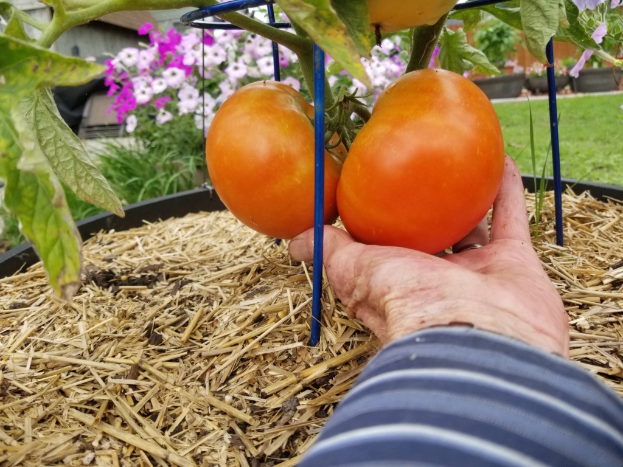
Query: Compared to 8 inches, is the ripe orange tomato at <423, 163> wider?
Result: No.
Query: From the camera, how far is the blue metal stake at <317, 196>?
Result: 14.9 inches.
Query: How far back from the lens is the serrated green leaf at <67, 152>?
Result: 16.6 inches.
